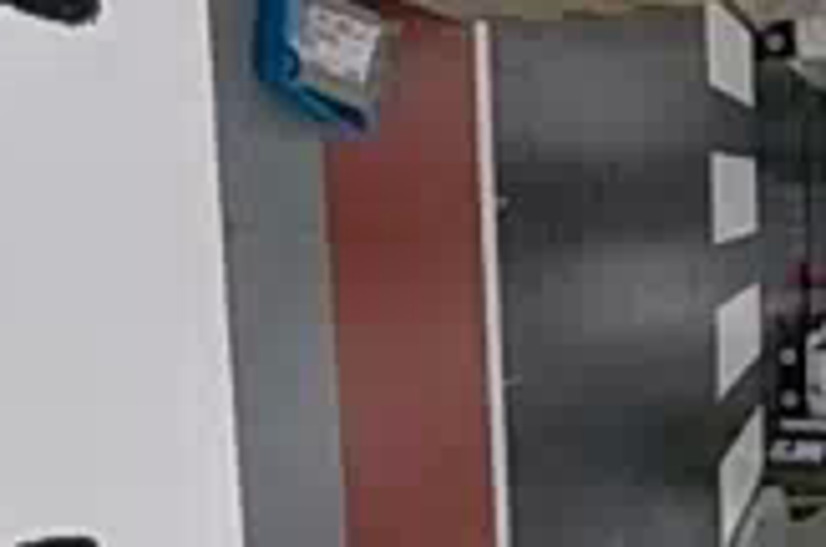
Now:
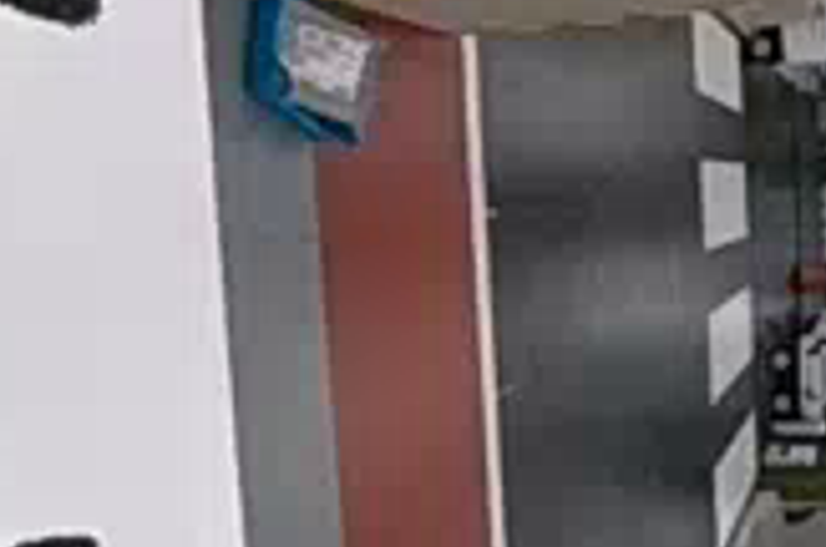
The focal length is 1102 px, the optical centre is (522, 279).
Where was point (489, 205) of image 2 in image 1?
[498, 195]
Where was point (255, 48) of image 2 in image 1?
[266, 28]
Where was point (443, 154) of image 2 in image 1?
[453, 141]
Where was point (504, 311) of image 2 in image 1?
[511, 300]
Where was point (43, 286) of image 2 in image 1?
[35, 242]
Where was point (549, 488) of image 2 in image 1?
[554, 479]
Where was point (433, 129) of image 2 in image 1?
[443, 116]
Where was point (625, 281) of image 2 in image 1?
[634, 273]
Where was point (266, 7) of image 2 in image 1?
out of view
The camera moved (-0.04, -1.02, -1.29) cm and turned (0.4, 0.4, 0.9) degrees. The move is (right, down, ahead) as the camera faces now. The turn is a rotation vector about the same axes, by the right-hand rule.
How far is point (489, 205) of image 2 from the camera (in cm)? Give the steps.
Same point in image 1: (498, 195)
Lens distortion: small
With the camera's turn undone = (498, 195) rotated by (-0.4, -0.4, -0.9) degrees = (489, 203)
Parallax in y = 203 - 205 = -2 px, too small to triangulate
Estimated depth ≈ 314.4 cm
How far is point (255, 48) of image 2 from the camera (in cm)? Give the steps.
Same point in image 1: (266, 28)
Lens distortion: small
With the camera's turn undone = (266, 28) rotated by (-0.4, -0.4, -0.9) degrees = (254, 40)
Parallax in y = 40 - 48 = -8 px, too small to triangulate
Estimated depth ≈ 194.8 cm
